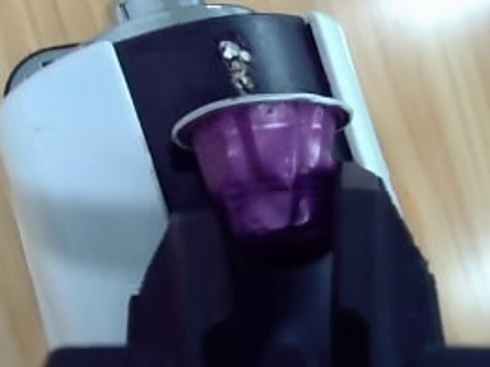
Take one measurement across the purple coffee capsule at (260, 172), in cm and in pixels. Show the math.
Real span ≈ 2.8 cm
Opposite edges: (260, 96), (260, 240)
Apparent span = 240 - 96 = 144 px
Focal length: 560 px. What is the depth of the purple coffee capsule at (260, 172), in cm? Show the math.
Depth = focal length × real span / apparent span = 560 × 2.8 / 144 = 10.9 cm
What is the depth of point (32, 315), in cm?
29.9
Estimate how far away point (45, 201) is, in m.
0.13
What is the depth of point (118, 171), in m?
0.12
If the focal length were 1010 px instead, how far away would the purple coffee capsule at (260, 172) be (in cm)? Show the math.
Depth = focal length × real span / apparent span = 1010 × 2.8 / 144 = 19.6 cm
